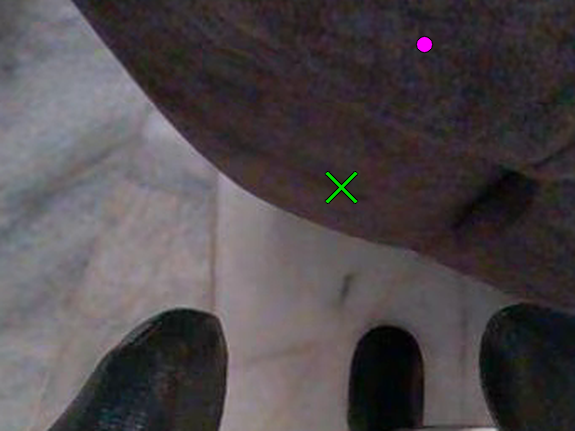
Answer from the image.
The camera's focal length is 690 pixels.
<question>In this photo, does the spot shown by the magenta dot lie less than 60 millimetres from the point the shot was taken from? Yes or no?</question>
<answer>no</answer>
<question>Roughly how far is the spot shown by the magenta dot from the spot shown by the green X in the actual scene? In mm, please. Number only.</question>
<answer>235</answer>
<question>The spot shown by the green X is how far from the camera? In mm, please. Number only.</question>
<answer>375</answer>
